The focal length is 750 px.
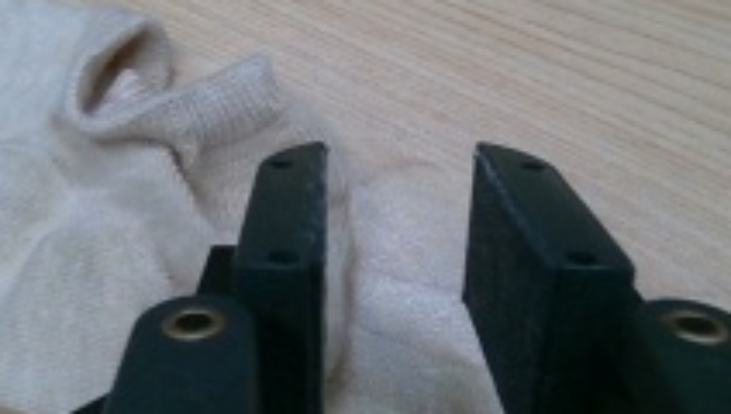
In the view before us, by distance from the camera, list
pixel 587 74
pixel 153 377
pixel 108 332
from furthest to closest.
pixel 587 74 → pixel 108 332 → pixel 153 377

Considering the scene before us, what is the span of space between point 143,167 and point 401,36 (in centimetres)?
6.2

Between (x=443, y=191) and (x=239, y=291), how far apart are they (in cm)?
7.4

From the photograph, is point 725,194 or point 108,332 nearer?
point 108,332

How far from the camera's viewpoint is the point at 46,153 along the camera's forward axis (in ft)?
0.49

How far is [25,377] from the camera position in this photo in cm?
11.0

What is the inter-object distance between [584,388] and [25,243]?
0.11 metres

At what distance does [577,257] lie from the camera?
7.6 cm

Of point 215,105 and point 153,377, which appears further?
point 215,105

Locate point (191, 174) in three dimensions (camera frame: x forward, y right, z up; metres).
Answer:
(0.142, -0.033, 0.006)

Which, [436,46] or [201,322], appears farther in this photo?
[436,46]

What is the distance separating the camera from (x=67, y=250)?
13.4 cm

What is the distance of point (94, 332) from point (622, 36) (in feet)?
0.40

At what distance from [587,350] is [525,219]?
0.01 m

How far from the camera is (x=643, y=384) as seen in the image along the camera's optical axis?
68mm

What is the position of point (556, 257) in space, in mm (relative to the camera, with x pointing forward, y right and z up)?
(75, 19, -5)

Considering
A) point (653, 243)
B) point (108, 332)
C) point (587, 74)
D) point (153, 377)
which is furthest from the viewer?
point (587, 74)

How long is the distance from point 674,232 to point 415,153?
0.05 meters

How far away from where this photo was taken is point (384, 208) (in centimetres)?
14.0

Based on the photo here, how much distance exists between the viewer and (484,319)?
0.10 metres

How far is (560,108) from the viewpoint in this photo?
151 mm

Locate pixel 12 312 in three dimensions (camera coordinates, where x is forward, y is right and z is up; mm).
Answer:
(129, -62, -18)

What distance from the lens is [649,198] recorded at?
5.49 inches
